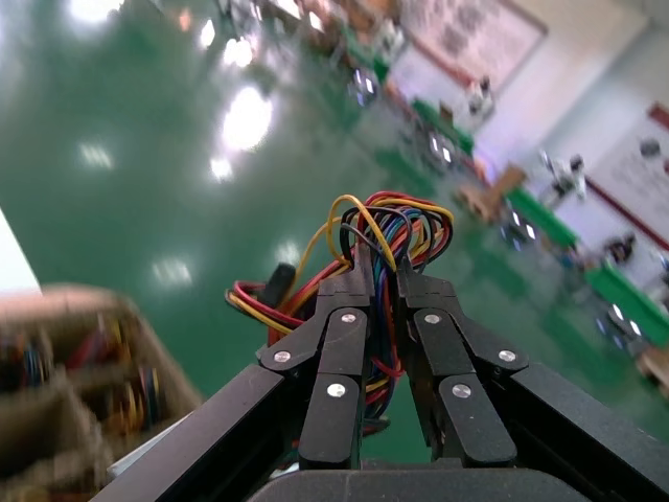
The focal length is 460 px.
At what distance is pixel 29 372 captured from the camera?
446 mm

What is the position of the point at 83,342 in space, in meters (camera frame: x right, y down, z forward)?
(-0.287, 0.105, 0.527)

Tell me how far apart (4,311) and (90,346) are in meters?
0.089

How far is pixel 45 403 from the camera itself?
45.7 centimetres

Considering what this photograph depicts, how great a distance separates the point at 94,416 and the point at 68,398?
45 millimetres

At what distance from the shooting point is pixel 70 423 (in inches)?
17.96

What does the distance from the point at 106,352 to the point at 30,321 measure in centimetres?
8.0

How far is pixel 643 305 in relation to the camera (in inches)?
161.71

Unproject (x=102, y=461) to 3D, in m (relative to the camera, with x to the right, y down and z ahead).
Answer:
(-0.217, 0.198, 0.430)

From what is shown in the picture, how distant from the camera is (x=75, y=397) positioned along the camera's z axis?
461 mm

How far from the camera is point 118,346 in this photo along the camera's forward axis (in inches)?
20.69

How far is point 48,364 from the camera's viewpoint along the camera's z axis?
18.49 inches

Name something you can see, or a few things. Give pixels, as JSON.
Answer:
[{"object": "wires", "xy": [391, 224]}]

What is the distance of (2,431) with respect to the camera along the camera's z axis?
0.435 metres

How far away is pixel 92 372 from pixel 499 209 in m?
5.101
